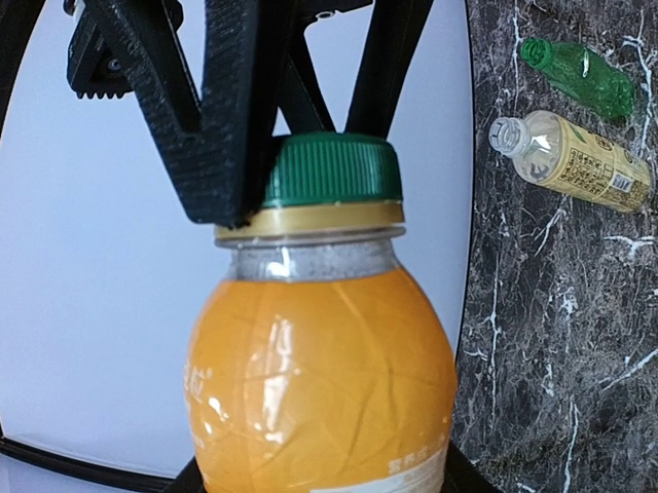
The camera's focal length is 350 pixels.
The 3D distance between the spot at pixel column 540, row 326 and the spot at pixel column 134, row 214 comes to 0.648 metres.
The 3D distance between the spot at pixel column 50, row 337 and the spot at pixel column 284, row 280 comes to 0.688 metres.
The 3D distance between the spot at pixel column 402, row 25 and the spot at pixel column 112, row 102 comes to 0.632 metres.
